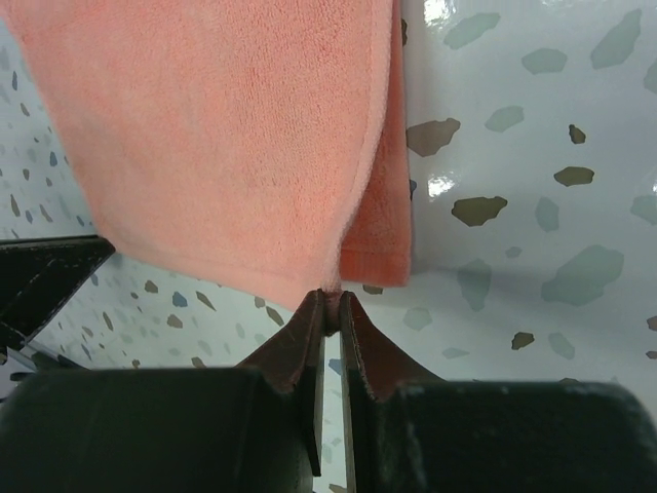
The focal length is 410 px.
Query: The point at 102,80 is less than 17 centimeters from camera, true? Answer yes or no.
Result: No
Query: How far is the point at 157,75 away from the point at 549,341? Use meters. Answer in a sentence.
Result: A straight line from the point at 157,75 to the point at 549,341 would be 0.209 meters long.
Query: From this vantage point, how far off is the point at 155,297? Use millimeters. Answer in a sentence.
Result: Relative to the camera, the point at 155,297 sits at a depth of 300 millimeters.
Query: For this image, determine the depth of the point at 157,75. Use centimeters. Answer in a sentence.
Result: From the viewpoint of this photo, the point at 157,75 is 19.5 centimeters away.
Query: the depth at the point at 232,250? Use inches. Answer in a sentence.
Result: The point at 232,250 appears at a camera distance of 8.6 inches.
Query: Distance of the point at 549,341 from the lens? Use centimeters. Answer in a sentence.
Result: Seen from the camera, the point at 549,341 lies at a depth of 14.7 centimeters.
